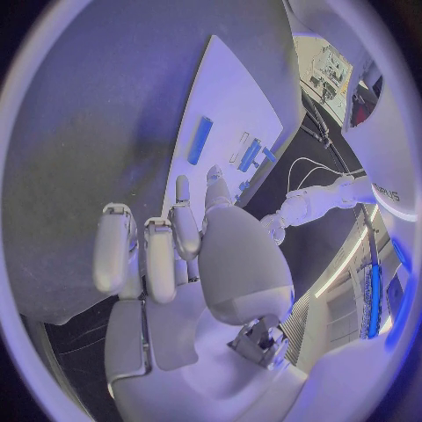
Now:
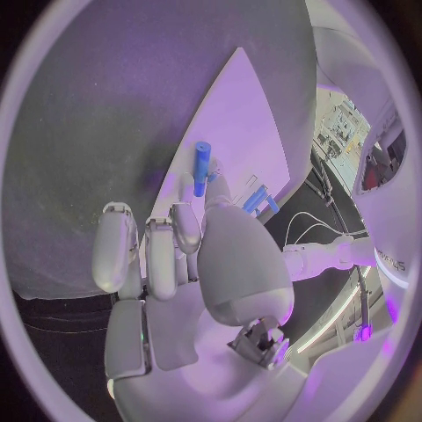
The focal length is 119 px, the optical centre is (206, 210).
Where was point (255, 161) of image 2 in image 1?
[245, 121]
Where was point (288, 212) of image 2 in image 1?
[287, 160]
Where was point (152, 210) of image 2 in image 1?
[166, 186]
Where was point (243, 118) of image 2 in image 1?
[228, 89]
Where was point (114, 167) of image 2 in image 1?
[132, 161]
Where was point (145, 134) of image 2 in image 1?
[153, 128]
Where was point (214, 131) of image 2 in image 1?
[206, 108]
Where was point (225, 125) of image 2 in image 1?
[213, 100]
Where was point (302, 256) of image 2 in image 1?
[305, 200]
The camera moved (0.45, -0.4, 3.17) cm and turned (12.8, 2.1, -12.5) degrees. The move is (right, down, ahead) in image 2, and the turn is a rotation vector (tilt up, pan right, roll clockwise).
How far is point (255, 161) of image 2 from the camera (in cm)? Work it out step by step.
In image 1: (245, 121)
Lens distortion: too large to triangulate
Depth by eye ≈ 16.7 cm
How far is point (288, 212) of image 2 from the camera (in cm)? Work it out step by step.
In image 1: (287, 160)
Lens distortion: too large to triangulate
Depth by eye ≈ 68.4 cm
